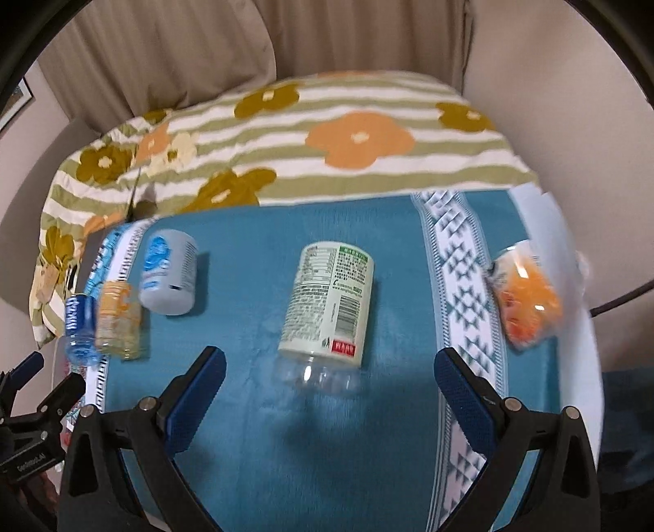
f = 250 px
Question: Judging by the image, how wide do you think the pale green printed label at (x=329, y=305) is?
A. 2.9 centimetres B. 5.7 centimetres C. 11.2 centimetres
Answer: B. 5.7 centimetres

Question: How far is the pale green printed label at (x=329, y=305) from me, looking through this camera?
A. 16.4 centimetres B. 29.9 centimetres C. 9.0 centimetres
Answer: A. 16.4 centimetres

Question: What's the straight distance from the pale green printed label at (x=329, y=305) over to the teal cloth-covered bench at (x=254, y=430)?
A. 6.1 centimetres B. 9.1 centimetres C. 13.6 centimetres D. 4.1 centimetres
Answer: C. 13.6 centimetres

